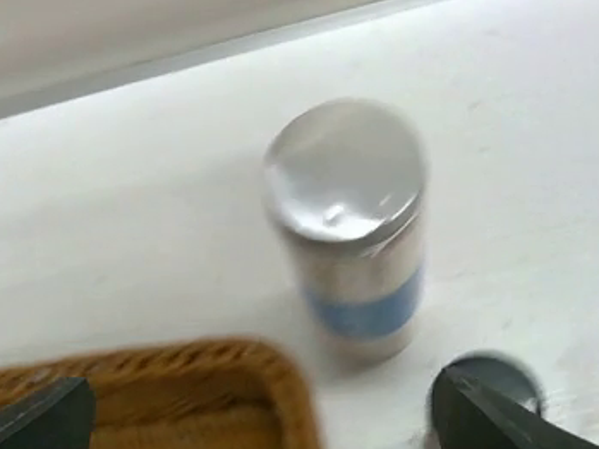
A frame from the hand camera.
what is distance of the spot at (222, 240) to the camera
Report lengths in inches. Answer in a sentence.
From the viewpoint of this photo, the spot at (222, 240) is 16.0 inches away.

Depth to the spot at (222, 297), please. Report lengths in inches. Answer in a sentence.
The camera's distance to the spot at (222, 297) comes out to 15.4 inches.

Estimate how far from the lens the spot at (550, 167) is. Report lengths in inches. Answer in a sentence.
The estimated depth of the spot at (550, 167) from the camera is 15.6 inches.

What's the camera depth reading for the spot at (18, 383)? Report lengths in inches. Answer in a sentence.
Measured from the camera, the spot at (18, 383) is 12.6 inches away.

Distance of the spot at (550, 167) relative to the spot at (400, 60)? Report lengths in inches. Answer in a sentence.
The spot at (400, 60) and the spot at (550, 167) are 4.7 inches apart.

